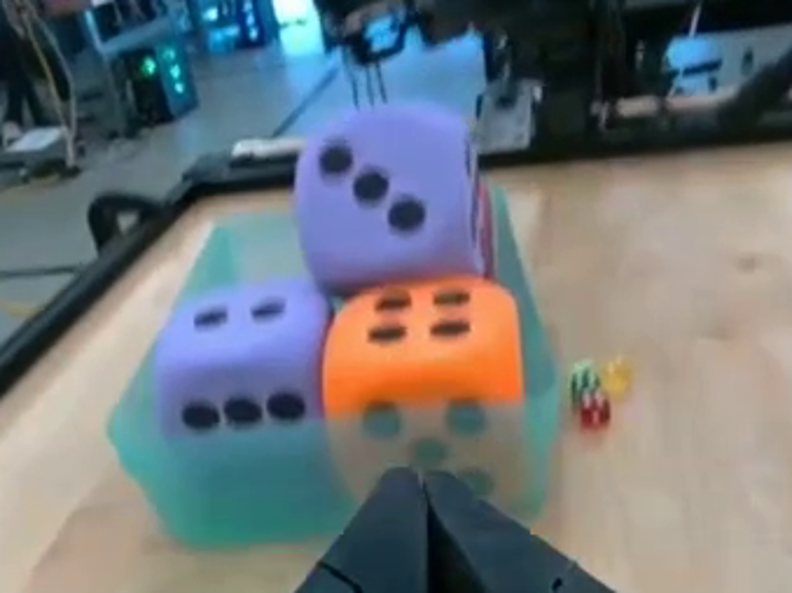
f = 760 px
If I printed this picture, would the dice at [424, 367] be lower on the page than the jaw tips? no
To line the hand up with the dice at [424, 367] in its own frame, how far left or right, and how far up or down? right 1.7 cm, down 4.4 cm
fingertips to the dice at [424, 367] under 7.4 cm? no
